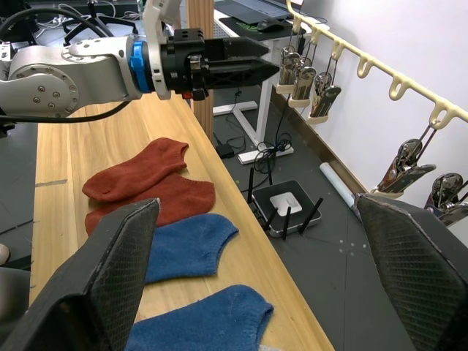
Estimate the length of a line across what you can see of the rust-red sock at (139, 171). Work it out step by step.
Physical size ~ 18.3 cm
Edges: (93, 198), (187, 144)
Apparent size = sqrt((187 - 93)**2 + (198 - 144)**2) = 108 px
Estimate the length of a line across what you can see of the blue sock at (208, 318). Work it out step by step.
Physical size ~ 13.3 cm
Edges: (152, 318), (270, 318)
Apparent size = 270 - 152 = 118 px
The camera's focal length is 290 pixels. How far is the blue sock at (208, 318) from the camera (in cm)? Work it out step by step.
Distance = focal length * physical size / apparent size = 290 * 13.3 / 118 = 32.7 cm
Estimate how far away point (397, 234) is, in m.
0.08
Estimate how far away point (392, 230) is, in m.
0.08
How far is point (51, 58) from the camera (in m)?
0.25
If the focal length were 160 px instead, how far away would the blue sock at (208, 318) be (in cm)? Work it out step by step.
Distance = focal length * physical size / apparent size = 160 * 13.3 / 118 = 18.0 cm
